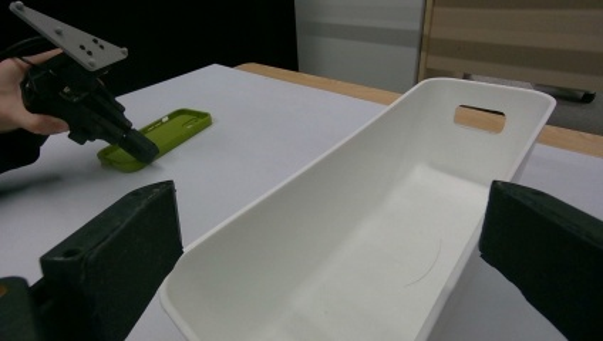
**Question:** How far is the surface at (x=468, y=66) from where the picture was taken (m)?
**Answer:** Around 1.340 m.

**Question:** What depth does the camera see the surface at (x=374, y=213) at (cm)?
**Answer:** Approximately 27.1 cm.

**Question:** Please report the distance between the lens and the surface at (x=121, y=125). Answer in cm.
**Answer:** 34.7 cm or so.

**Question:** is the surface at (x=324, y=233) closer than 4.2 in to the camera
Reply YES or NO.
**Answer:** NO

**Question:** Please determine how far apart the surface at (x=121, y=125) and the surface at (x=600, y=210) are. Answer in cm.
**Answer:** 46.7 cm

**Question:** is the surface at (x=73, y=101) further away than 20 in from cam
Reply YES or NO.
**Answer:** NO

